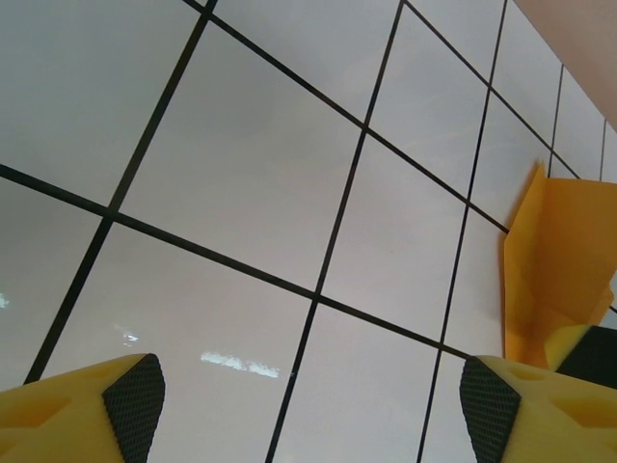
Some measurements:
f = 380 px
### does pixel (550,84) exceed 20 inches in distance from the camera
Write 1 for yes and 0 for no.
0

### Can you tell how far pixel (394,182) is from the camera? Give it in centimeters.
22.7 centimeters

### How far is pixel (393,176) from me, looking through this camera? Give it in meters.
0.227 meters

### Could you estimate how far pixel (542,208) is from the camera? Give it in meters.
0.318 meters

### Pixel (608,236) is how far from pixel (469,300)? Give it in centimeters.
12.4 centimeters

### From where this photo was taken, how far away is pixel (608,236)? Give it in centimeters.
28.1 centimeters

